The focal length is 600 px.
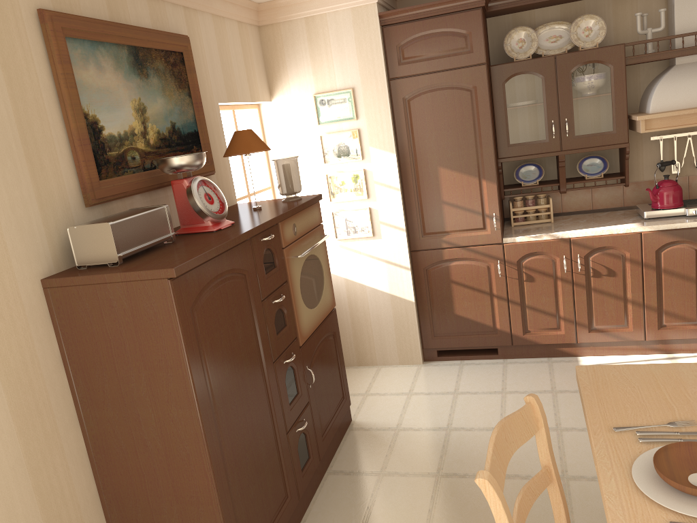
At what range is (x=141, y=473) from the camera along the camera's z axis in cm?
209

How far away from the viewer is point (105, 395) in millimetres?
2042

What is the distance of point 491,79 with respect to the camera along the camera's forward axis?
12.8 feet

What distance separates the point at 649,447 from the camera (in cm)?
156

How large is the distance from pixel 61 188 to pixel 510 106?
2855 millimetres

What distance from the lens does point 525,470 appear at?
2.84 metres

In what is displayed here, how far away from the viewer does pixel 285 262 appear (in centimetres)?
276

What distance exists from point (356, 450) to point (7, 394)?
1.87 m

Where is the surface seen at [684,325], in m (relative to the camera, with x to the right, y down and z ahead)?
(2.07, 0.40, 3.72)

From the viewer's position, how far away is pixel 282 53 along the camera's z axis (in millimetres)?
3890

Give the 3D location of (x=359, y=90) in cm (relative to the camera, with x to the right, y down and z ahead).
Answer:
(7, -108, 382)

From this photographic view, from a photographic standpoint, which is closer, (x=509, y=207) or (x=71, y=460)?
(x=71, y=460)

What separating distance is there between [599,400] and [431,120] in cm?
237

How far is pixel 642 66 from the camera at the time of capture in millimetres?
3939

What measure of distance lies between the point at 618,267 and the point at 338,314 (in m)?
1.85

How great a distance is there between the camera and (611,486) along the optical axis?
143 centimetres

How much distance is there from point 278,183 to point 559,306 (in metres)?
2.01

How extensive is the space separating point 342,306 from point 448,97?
1.57m

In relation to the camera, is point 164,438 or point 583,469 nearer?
point 164,438

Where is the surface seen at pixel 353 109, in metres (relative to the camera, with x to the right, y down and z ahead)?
(0.03, -0.97, 3.86)

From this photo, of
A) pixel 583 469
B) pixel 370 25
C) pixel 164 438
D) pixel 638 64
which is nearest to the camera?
pixel 164 438

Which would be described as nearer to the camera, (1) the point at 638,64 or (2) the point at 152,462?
(2) the point at 152,462

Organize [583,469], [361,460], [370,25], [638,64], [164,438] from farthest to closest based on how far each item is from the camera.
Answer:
1. [638,64]
2. [370,25]
3. [361,460]
4. [583,469]
5. [164,438]
